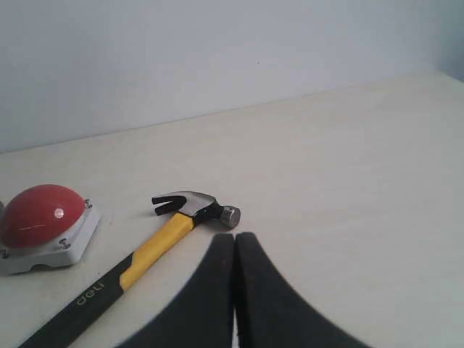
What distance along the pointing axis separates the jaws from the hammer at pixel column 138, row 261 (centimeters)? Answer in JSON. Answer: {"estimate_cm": 20.0}
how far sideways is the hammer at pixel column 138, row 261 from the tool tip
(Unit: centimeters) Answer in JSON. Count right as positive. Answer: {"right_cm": -9.2}
